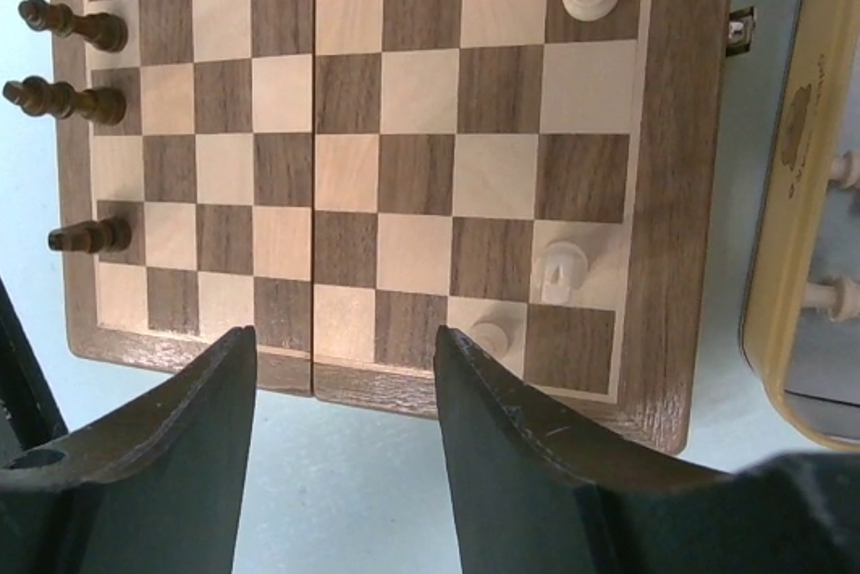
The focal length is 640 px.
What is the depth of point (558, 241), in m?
0.22
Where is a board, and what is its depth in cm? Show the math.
Pixel: (377, 112)
Endpoints: (131, 111), (712, 166)
Span in pixels = √((712 − 131)² + (166 − 111)²) = 584 px
Physical span ≈ 23.7 cm
Distance = focal length × physical span ÷ span in pixels = 640 × 23.7 ÷ 584 = 26.0 cm
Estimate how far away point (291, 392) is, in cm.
27.6
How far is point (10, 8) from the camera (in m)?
0.34
